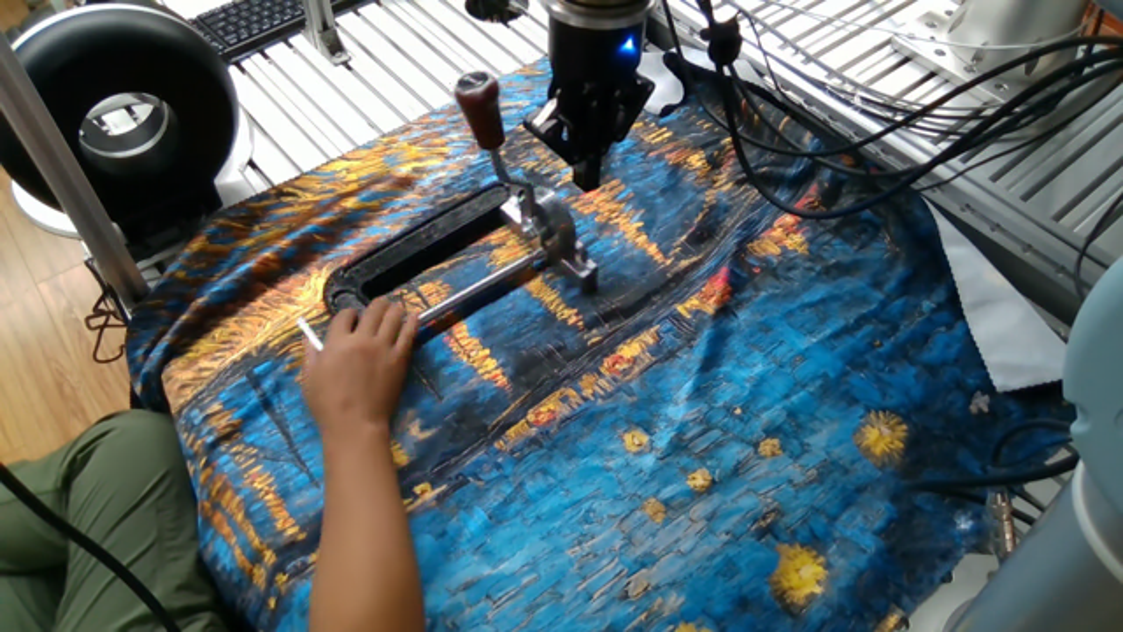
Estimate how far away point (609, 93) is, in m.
0.671
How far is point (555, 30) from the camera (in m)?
0.620
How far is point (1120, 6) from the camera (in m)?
0.354
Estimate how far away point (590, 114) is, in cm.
66.7
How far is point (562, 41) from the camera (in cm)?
61.8
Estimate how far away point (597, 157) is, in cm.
71.5
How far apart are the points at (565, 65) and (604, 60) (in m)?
0.032
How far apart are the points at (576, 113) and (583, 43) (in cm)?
6.9
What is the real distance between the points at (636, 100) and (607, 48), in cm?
9.7
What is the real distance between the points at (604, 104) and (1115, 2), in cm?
38.6
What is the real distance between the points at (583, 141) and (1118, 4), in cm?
40.6
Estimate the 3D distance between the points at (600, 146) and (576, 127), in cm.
3.1
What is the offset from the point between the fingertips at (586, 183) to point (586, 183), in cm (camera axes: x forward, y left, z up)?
-1.3, 0.0, -0.2
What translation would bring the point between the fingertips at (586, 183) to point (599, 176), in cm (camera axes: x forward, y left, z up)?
-1.3, -1.1, 0.4
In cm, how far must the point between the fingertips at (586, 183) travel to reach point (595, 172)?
2.1
